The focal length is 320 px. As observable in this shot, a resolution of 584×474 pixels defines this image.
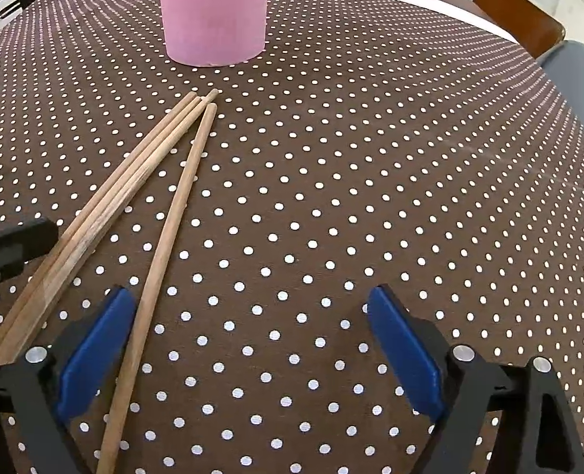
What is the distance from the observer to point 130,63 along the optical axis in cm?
19.4

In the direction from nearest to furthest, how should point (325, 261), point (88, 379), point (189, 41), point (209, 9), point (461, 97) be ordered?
point (88, 379)
point (325, 261)
point (209, 9)
point (189, 41)
point (461, 97)

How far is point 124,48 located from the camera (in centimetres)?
20.6

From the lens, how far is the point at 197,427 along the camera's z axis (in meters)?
0.094

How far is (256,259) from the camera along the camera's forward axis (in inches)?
5.10

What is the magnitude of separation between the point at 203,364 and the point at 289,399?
0.033m

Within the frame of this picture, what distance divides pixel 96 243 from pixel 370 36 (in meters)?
0.289

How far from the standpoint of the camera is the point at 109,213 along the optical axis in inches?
4.98

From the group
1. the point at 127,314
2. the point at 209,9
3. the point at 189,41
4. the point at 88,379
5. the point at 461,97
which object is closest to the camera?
the point at 88,379

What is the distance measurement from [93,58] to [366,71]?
228 mm

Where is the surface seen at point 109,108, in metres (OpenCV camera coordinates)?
(-0.116, -0.082, 0.167)

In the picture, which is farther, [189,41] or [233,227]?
[189,41]

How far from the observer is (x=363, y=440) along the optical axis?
0.097 m

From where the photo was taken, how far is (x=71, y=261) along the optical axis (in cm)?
11.2

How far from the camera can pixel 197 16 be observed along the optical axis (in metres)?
0.163

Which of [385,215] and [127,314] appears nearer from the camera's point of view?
[127,314]

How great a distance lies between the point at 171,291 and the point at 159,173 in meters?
0.063

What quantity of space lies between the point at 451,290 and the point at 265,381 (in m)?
0.090

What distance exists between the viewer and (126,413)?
0.296 ft

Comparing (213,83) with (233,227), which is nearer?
(233,227)

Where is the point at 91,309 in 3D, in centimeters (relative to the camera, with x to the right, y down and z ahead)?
(-8.0, 3.2, 10.7)

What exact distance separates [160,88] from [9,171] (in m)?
0.116

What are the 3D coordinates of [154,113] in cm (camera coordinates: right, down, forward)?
(-8.2, -7.4, 16.7)
